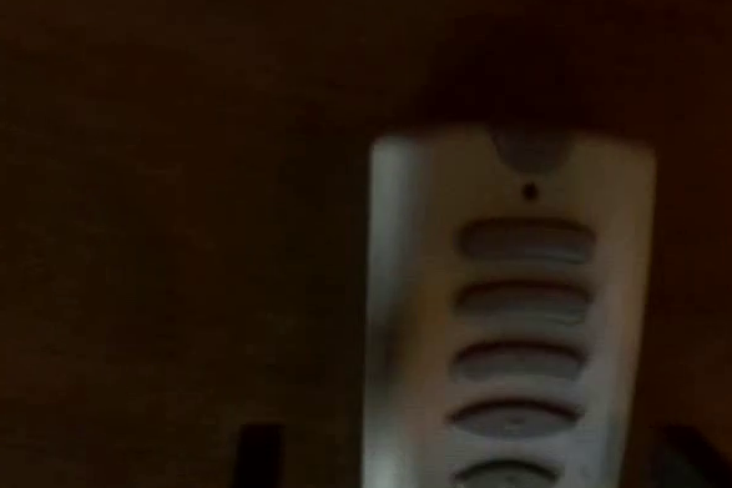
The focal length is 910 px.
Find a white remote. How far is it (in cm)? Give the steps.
Pixel: (510, 214)
Opposite edges: (366, 395), (629, 405)
Size in pixels = sqrt((629 - 366)^2 + (405 - 395)^2) = 263 px
True size: about 5.1 cm
Distance = focal length * true size / size in pixels = 910 * 5.1 / 263 = 17.6 cm
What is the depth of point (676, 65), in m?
0.181
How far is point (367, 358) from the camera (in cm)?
18.2
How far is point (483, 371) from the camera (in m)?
0.172
